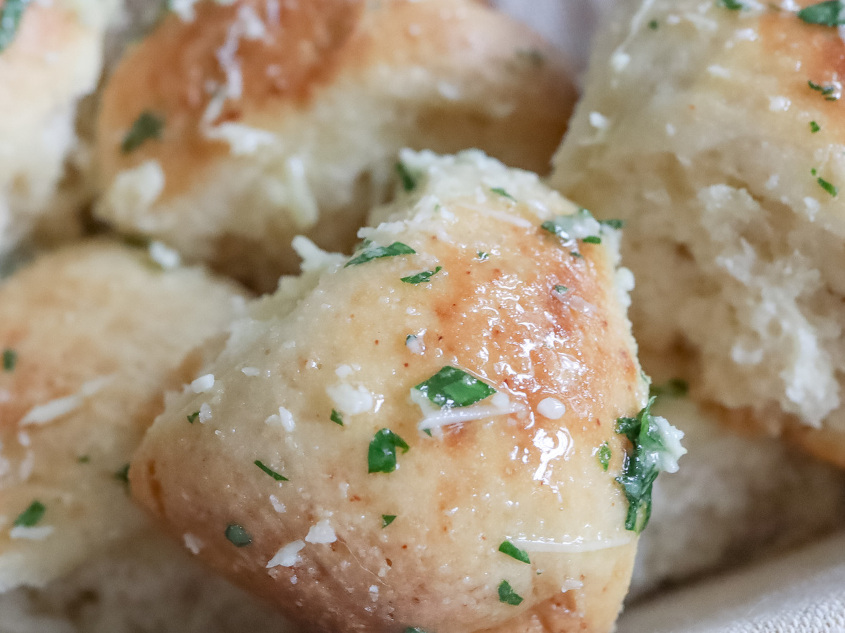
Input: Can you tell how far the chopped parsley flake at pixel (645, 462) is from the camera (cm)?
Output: 11.4
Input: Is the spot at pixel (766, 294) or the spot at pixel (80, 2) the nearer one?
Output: spot at pixel (766, 294)
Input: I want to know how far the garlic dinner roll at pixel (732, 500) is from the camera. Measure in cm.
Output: 14.4
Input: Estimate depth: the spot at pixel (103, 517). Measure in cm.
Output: 13.0
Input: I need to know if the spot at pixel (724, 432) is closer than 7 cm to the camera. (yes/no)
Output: No.
